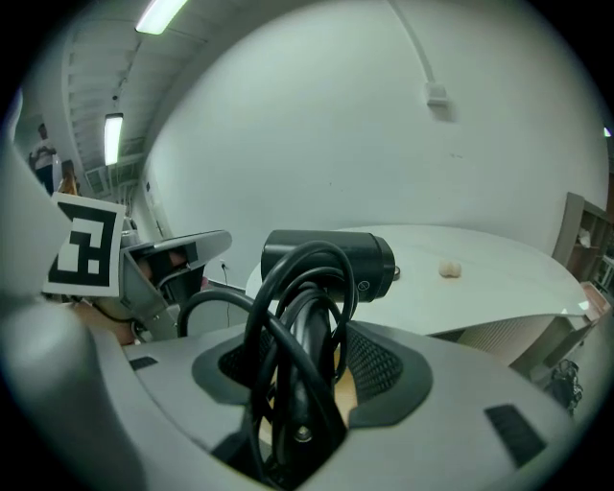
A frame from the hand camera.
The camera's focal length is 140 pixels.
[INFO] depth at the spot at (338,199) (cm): 67.9
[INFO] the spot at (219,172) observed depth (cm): 88.9
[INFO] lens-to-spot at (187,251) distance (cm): 12.7
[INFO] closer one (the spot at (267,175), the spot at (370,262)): spot at (370,262)
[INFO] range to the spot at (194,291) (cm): 14.8
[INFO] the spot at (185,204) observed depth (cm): 124.2
